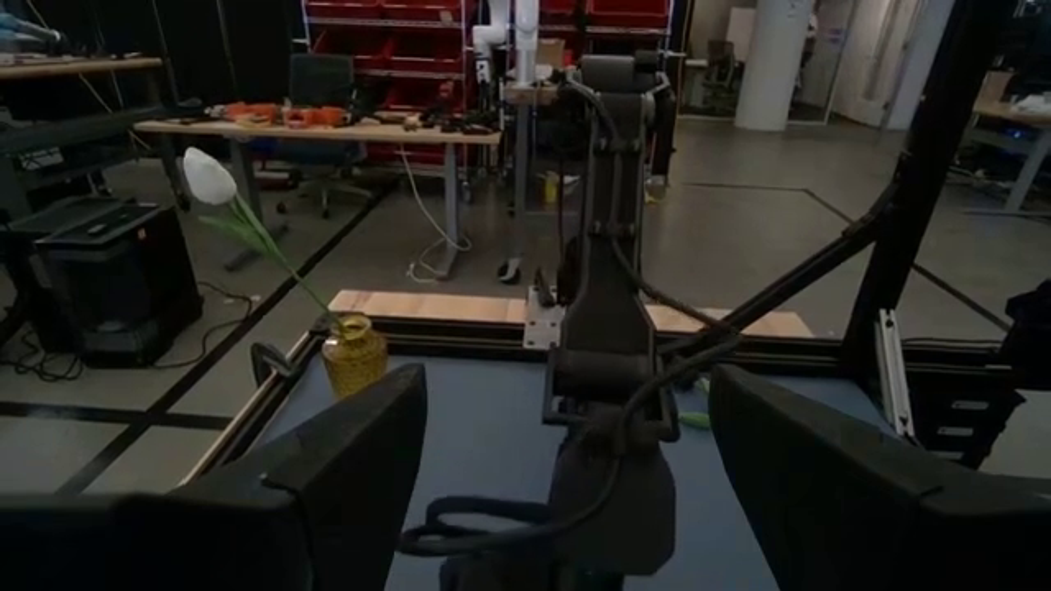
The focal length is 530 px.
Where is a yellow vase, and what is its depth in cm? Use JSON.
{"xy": [355, 345], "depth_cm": 59.2}
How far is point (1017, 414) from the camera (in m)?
1.958
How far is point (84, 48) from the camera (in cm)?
336.7
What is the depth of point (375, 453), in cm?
7.7
